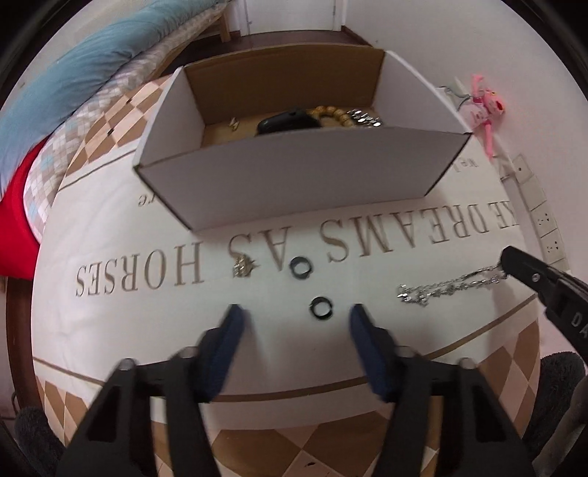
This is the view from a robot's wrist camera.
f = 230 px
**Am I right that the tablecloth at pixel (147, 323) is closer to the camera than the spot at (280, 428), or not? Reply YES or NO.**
NO

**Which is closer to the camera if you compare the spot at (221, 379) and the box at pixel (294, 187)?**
spot at (221, 379)

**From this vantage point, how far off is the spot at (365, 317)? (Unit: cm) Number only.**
10.2

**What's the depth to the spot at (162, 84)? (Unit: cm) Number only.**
23.9

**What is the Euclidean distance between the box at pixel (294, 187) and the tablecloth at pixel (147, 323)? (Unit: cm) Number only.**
13.3

